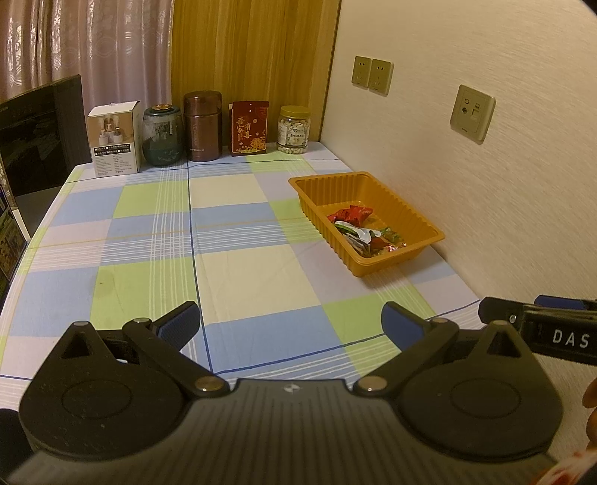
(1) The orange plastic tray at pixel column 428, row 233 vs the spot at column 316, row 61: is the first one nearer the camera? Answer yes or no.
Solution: yes
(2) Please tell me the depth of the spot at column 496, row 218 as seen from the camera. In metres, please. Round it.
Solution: approx. 0.39 m
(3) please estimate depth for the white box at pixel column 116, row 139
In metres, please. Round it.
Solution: approx. 0.60 m
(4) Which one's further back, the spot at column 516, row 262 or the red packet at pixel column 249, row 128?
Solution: the red packet at pixel column 249, row 128
